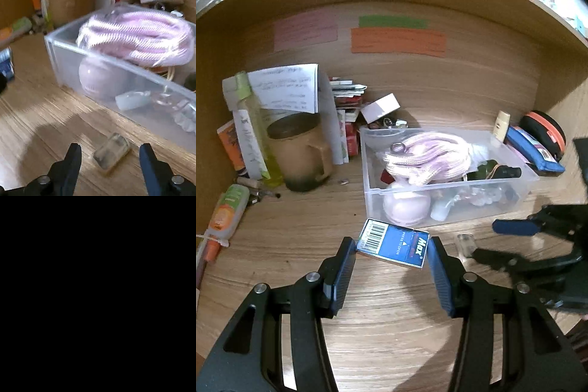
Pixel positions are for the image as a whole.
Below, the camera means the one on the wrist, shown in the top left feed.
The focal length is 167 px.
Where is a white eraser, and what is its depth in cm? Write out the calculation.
Location: (112, 153)
Edge pixels: (98, 165), (126, 137)
Span in the image = √((126 − 98)² + (165 − 137)²) = 40 px
Actual span ≈ 3.9 cm
Distance from the camera = focal length × actual span ÷ span in the image = 167 × 3.9 ÷ 40 = 16.3 cm
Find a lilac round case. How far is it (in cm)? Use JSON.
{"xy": [96, 75], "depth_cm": 16.4}
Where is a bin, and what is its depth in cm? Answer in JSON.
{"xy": [166, 87], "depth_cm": 11.9}
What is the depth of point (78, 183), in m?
0.143
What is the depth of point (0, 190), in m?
0.063
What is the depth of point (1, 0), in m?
0.280
